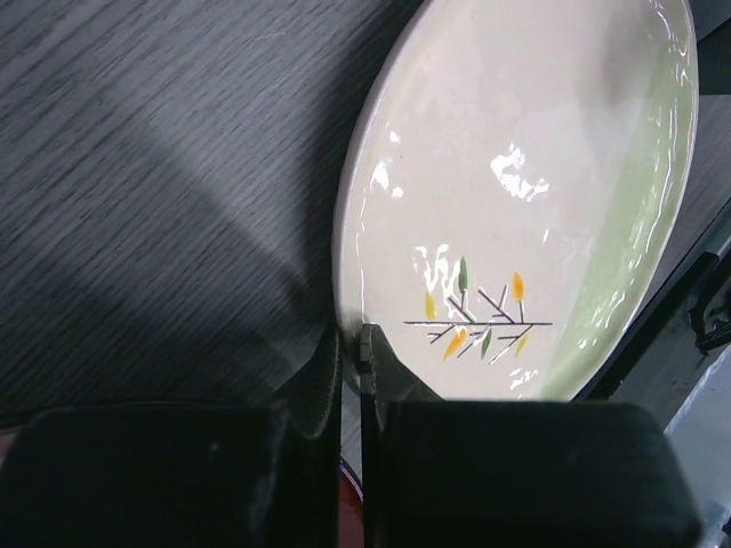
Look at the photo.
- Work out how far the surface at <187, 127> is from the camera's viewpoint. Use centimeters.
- 11.3 centimeters.
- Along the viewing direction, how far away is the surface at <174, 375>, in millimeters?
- The camera is 131 millimeters from the surface at <174, 375>.
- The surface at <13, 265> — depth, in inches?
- Roughly 4.0 inches.
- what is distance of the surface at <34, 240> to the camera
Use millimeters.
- I'd estimate 103 millimeters.
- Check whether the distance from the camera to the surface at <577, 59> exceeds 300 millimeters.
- no
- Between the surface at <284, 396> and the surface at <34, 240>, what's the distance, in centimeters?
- The distance is about 7.1 centimeters.
